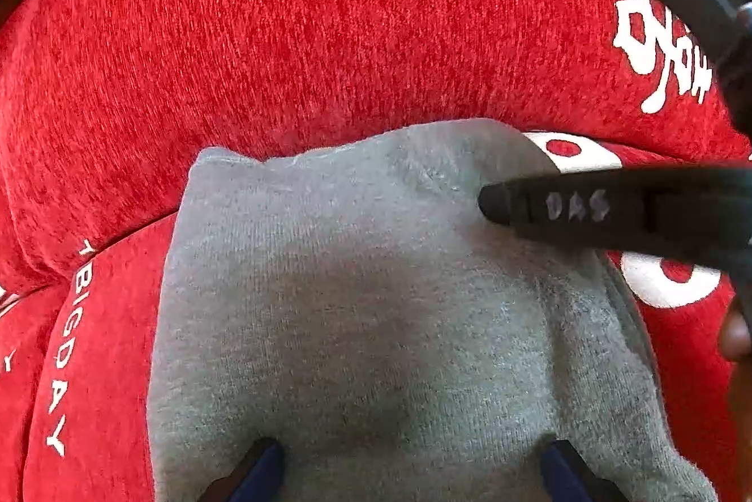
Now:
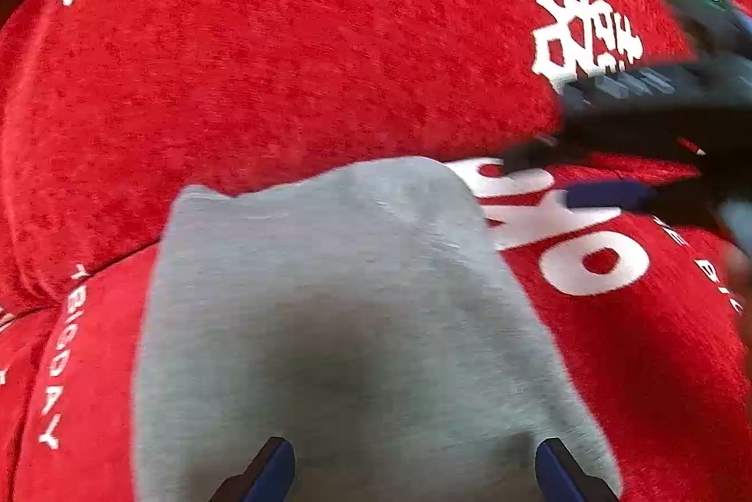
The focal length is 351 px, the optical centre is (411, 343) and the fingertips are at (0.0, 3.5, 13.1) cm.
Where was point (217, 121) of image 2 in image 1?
[242, 74]
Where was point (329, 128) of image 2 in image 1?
[380, 84]
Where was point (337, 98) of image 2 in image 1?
[391, 51]
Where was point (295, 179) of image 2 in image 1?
[337, 143]
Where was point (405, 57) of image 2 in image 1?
[474, 10]
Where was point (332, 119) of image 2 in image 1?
[384, 74]
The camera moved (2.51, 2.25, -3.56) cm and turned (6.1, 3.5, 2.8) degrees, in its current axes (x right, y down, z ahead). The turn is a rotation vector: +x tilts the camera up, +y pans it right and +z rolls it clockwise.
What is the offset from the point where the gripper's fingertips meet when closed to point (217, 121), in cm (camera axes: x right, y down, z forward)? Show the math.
In image 1: (242, 74)
Lens distortion: too large to triangulate
Depth ≈ 19.8 cm
Right of the camera ≈ -14.9 cm
Down from the camera ≈ -17.0 cm
From the fingertips = (right, down, depth) - fingertips = (-14.9, -17.0, 19.8) - (0.0, 3.5, 13.1) = (-14.9, -20.5, 6.7) cm
If I closed now, would that point be between the fingertips? no
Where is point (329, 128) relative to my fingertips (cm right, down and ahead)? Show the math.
In image 1: (380, 84)
Lens distortion: too large to triangulate
Depth ≈ 23.7 cm
Right of the camera ≈ -6.5 cm
Down from the camera ≈ -17.2 cm
From the fingertips = (right, down, depth) - fingertips = (-6.5, -17.2, 23.7) - (0.0, 3.5, 13.1) = (-6.5, -20.7, 10.6) cm
If I closed now, would that point be between the fingertips? no
